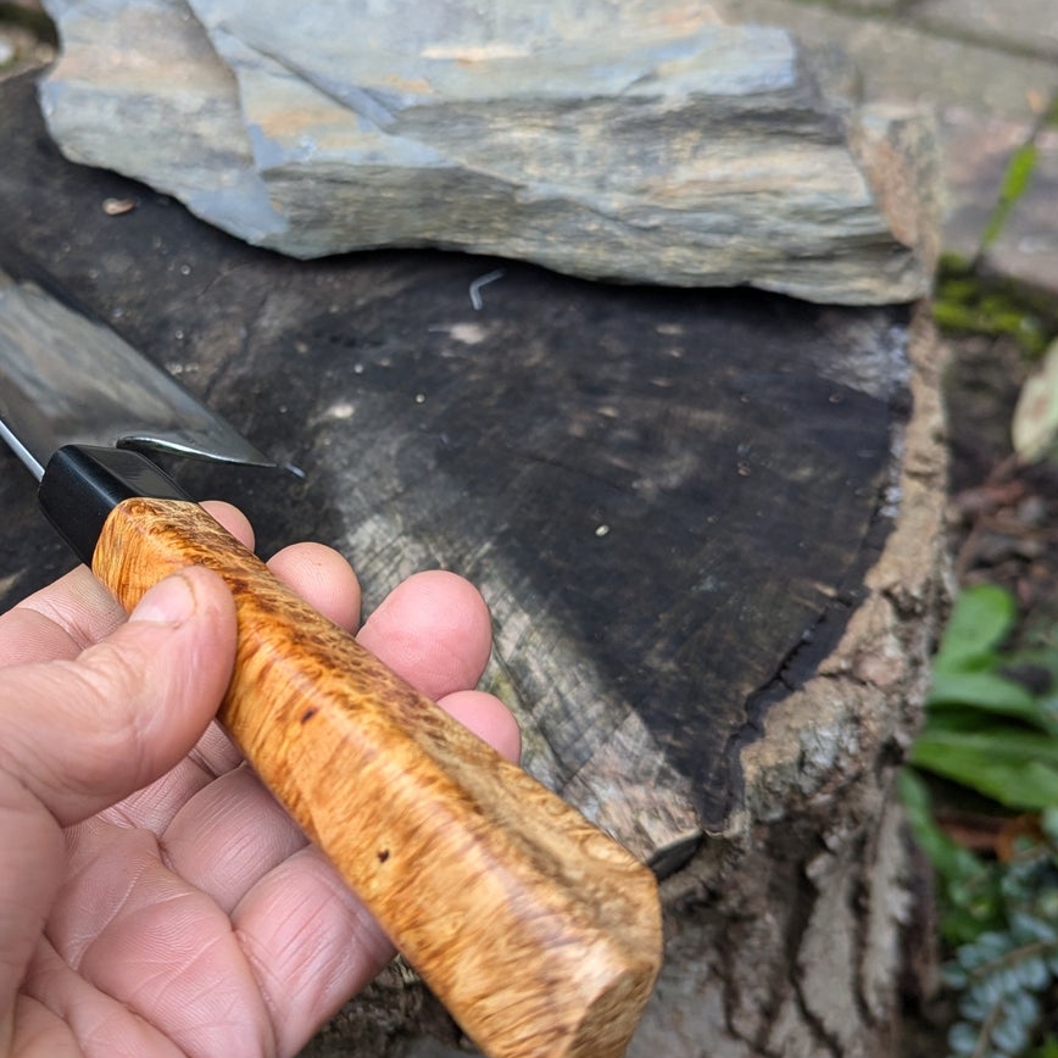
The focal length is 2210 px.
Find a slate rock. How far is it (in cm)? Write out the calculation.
Location: (491, 104)
Opposite edges: (63, 33), (934, 173)
Size in pixels = sqrt((934 - 63)^2 + (173 - 33)^2) = 882 px
Physical size ≈ 23.7 cm
Distance from the camera = focal length * physical size / size in pixels = 2210 * 23.7 / 882 = 59.4 cm
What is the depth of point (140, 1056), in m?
0.473
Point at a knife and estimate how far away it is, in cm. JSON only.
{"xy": [293, 674], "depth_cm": 44.7}
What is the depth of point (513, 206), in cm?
56.2
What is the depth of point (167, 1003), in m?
0.485
